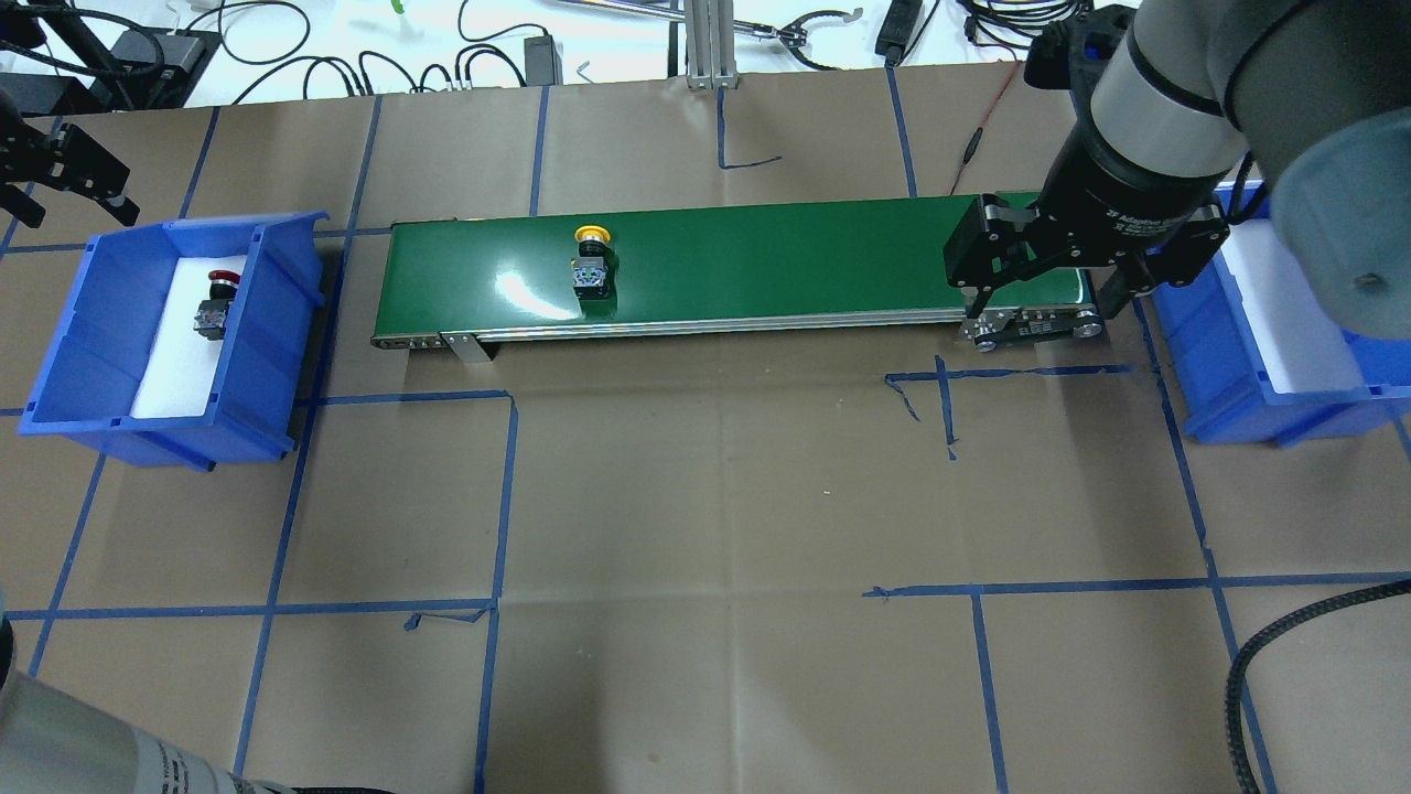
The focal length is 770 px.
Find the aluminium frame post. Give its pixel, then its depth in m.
(710, 27), 0.978 m
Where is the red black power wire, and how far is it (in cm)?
(972, 146), 100.1 cm
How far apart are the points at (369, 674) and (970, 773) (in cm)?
59.0
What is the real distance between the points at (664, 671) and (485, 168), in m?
0.692
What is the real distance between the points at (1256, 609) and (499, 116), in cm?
107.3
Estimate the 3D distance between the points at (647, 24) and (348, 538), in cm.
90.1
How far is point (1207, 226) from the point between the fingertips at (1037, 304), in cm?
11.6
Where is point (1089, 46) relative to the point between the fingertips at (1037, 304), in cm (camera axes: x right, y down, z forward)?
-2.5, -12.3, -12.3
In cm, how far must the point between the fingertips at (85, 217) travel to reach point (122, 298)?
20.4
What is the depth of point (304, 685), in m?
0.773
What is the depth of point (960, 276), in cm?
48.2
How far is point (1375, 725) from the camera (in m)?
0.715
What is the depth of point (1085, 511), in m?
0.803
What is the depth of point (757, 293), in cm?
85.5
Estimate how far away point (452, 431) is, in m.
0.879
